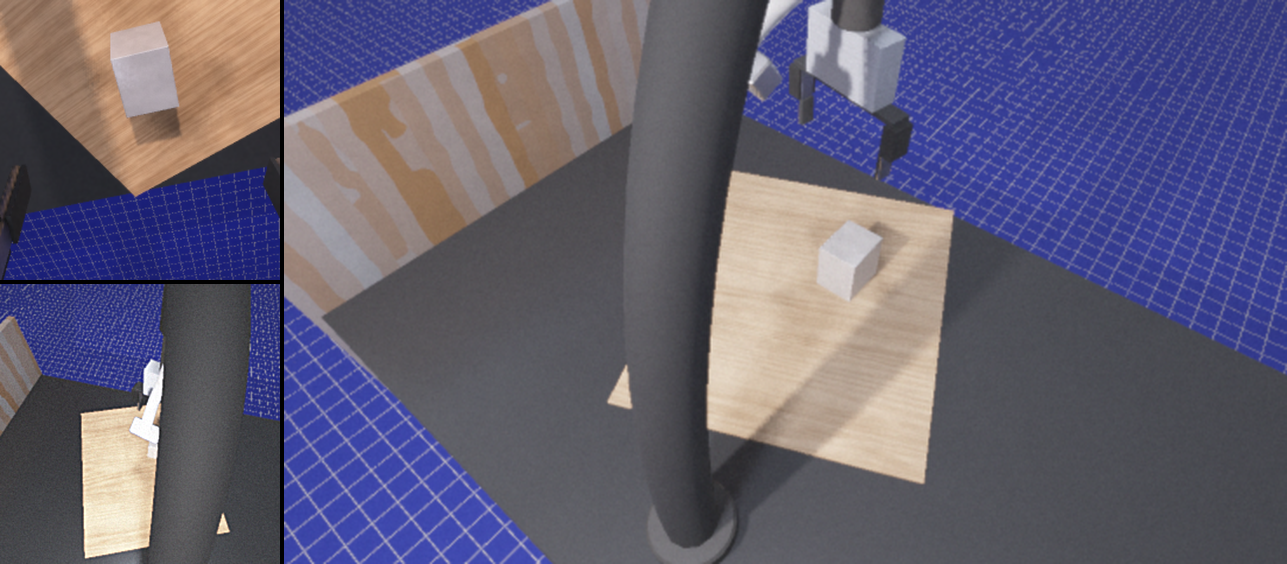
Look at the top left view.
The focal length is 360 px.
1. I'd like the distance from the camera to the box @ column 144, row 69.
Close to 0.328 meters.
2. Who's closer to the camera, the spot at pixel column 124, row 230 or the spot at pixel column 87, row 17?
The spot at pixel column 87, row 17, by the look of it.
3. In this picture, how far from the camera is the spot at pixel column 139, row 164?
0.488 meters or so.
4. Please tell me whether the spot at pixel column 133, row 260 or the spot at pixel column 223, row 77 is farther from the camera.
That would be the spot at pixel column 133, row 260.
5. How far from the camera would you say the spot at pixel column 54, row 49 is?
That's 0.382 meters.
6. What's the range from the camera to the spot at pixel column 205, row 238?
1.686 meters.
